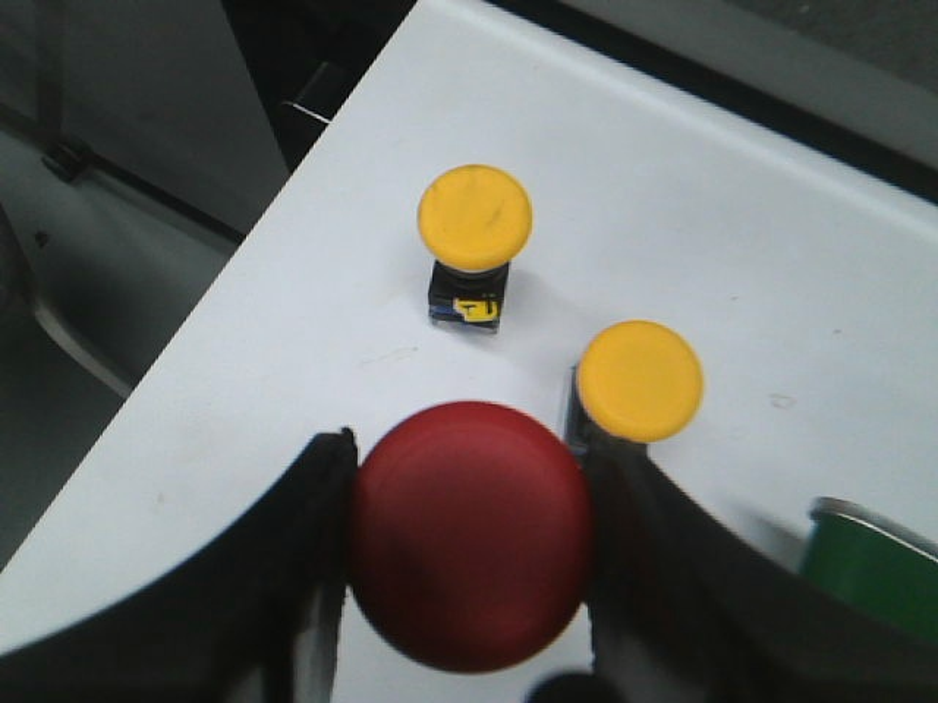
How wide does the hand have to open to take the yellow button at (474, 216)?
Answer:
Around 37 millimetres, I'd say.
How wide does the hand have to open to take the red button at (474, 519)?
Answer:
Around 37 millimetres, I'd say.
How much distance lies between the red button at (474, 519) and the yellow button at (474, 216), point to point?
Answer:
approx 142 millimetres
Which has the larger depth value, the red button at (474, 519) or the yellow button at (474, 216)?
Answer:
The yellow button, I'd say.
